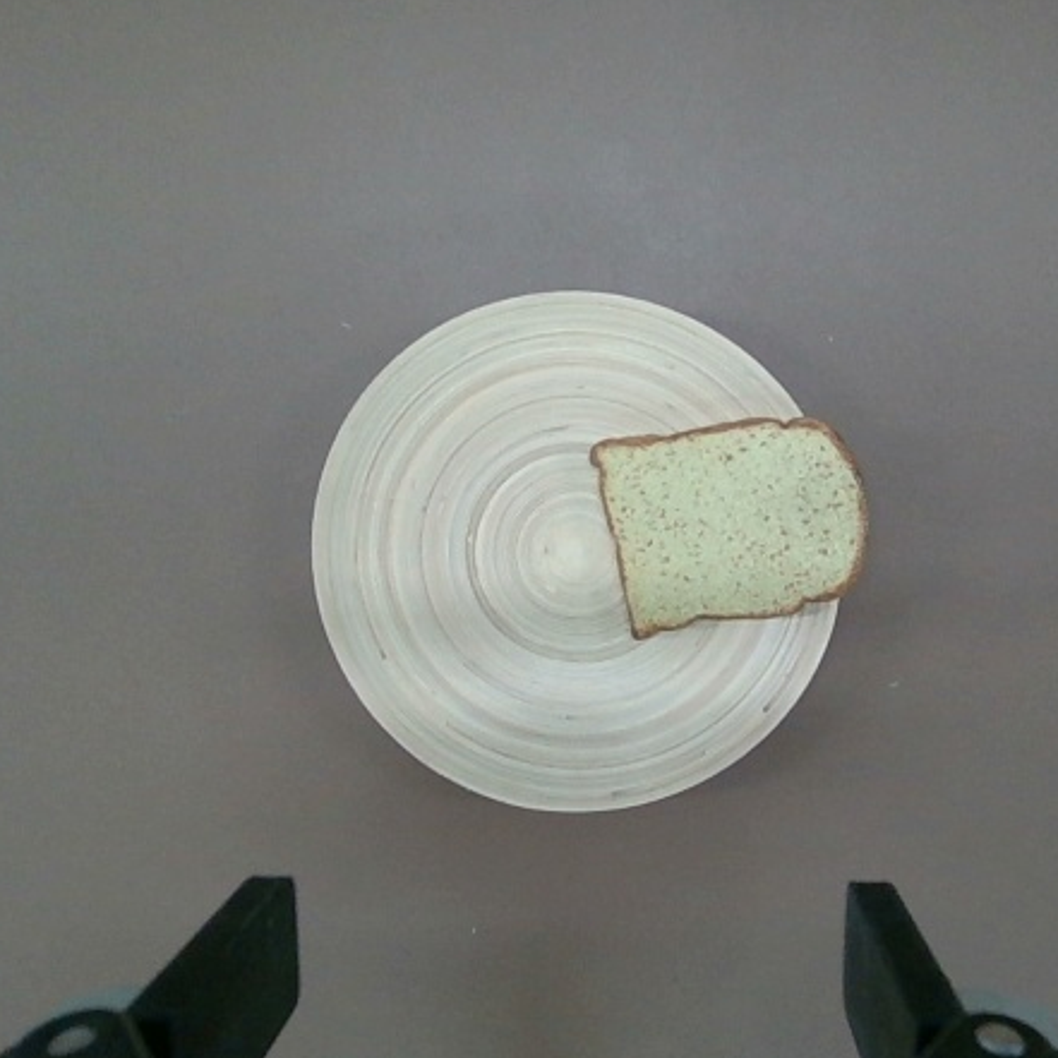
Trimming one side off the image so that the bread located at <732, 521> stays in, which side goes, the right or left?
left
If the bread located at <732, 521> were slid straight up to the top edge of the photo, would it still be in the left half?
no
